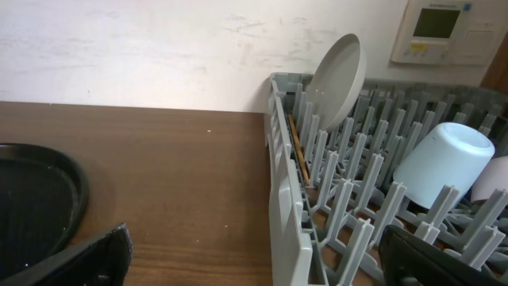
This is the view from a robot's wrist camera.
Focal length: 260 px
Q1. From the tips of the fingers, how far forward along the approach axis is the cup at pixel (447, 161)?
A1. It's 6.5 inches.

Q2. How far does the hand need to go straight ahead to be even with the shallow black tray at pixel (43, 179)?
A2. Close to 9.2 inches.

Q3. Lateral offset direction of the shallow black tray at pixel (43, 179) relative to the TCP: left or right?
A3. Pretty sure it's left.

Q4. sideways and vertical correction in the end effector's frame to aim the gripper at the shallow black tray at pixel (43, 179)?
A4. In the gripper's frame, pointing the fingers straight at the shallow black tray at pixel (43, 179) calls for a shift of 11.8 inches left and 5.1 inches down.

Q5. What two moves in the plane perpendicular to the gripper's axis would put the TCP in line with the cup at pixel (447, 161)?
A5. To line the gripper up with the cup at pixel (447, 161) in its own frame, it should move 8.1 inches right and 2.3 inches down.

